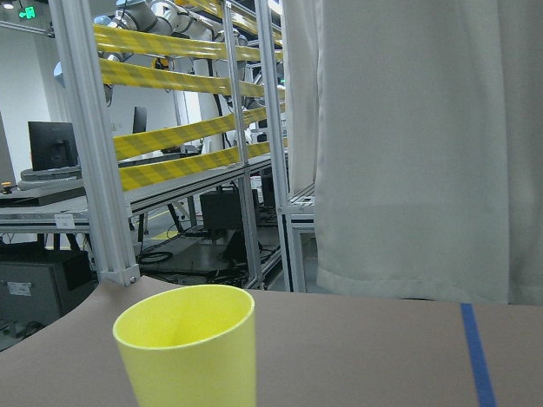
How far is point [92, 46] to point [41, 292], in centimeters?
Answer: I'd say 171.8 cm.
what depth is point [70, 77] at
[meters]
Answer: Approximately 0.454 m.
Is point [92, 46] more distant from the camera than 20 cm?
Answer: yes
